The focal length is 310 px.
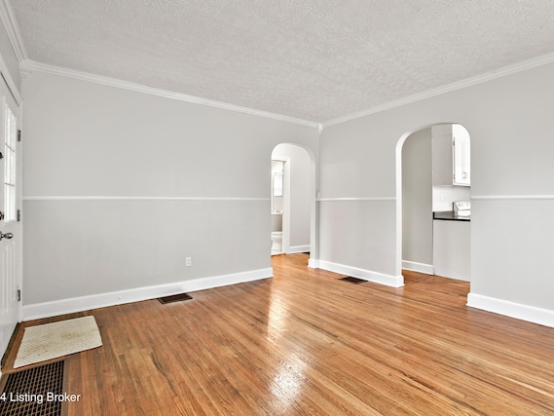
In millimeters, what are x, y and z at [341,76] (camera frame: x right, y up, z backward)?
(713, 1453, -3396)

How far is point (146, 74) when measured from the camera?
3368 mm

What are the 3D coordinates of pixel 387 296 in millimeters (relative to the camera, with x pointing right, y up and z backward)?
(1382, -1110, -3839)

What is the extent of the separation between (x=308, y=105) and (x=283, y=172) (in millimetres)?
2817

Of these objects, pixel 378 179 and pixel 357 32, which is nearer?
pixel 357 32

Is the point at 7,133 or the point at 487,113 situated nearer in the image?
the point at 7,133

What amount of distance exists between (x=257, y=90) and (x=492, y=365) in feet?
11.7

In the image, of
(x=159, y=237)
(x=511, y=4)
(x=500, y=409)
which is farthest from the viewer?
(x=159, y=237)

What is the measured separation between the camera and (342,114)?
488 centimetres

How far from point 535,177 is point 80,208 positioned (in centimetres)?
468

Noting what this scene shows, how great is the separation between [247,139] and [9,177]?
2.76 metres

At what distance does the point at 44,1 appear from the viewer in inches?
86.1

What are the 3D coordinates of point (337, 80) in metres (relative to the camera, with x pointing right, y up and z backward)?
(0.69, 1.46, -3.51)

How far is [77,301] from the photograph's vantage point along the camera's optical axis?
3311 mm

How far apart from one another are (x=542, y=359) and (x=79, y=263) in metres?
4.27

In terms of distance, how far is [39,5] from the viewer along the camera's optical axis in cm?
223

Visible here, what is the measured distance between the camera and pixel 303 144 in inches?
206

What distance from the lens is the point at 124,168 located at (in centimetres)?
361

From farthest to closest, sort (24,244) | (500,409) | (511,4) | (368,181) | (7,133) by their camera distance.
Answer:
(368,181), (24,244), (7,133), (511,4), (500,409)

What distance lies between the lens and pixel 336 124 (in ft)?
16.9

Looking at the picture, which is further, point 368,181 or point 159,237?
point 368,181

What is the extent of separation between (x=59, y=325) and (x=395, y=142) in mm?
4385

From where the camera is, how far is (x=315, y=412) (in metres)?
1.71
